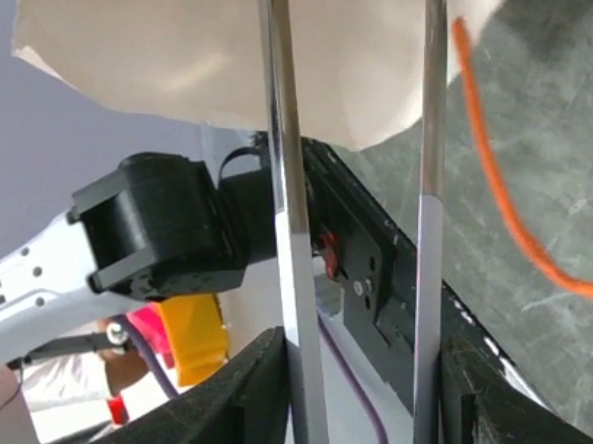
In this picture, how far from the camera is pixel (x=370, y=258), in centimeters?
39.5 cm
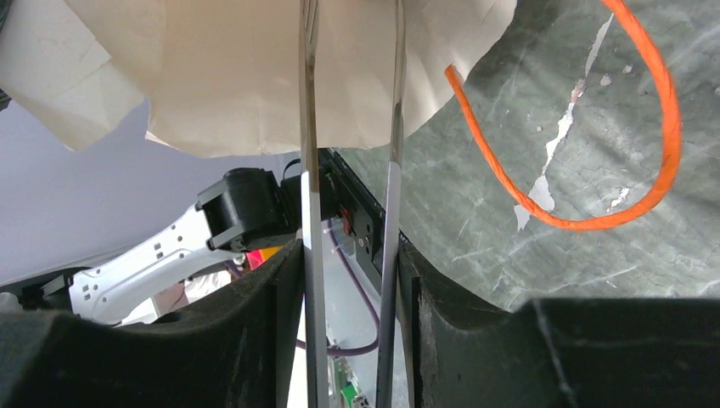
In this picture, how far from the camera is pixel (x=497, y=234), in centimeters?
22.7 cm
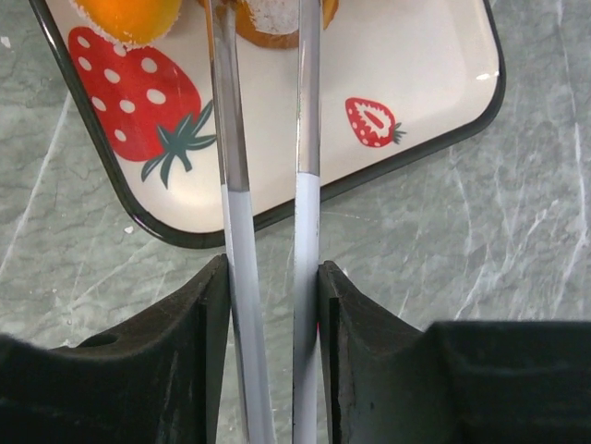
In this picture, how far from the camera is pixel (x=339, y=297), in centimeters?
10.3 cm
